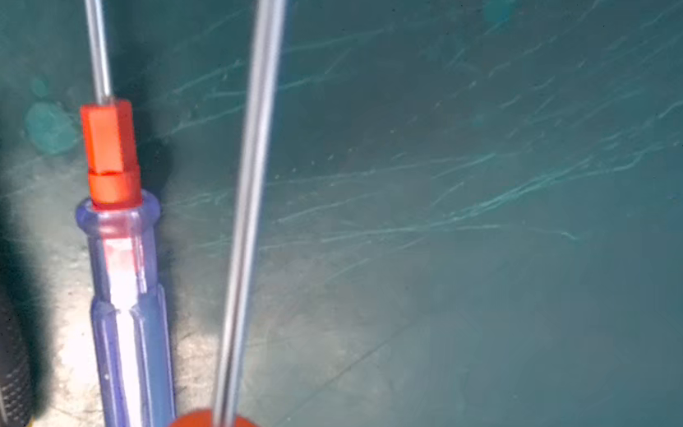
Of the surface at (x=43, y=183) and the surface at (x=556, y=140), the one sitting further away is the surface at (x=556, y=140).
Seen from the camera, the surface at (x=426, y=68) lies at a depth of 14.6 cm.
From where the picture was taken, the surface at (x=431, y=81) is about 14.7 cm away.
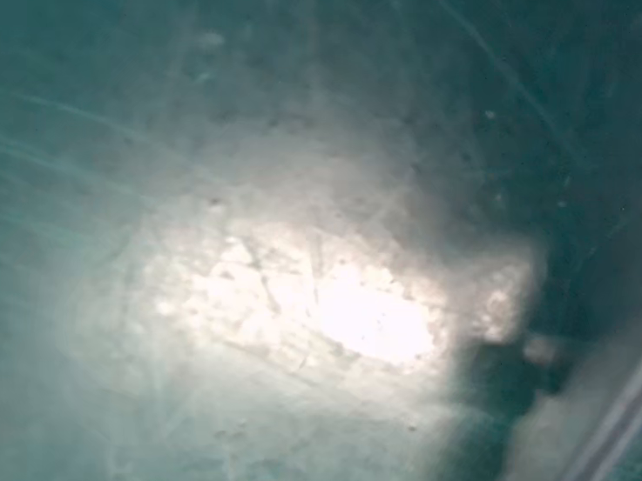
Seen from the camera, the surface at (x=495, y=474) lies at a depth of 11.2 cm.
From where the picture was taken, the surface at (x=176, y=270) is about 11.1 cm away.
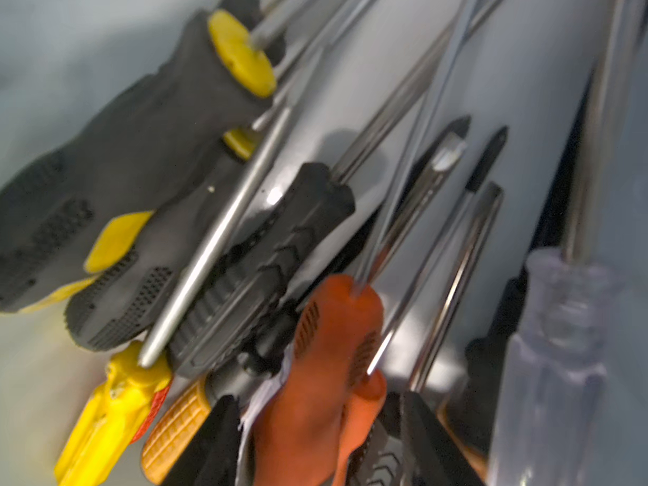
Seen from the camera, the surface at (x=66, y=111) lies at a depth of 7.7 cm.
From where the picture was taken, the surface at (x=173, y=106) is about 6.2 cm away.
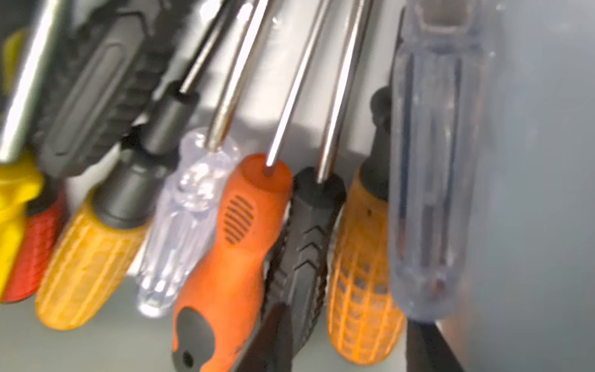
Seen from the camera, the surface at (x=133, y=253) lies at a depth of 13.5 cm.
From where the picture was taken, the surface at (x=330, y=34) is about 10.4 cm away.
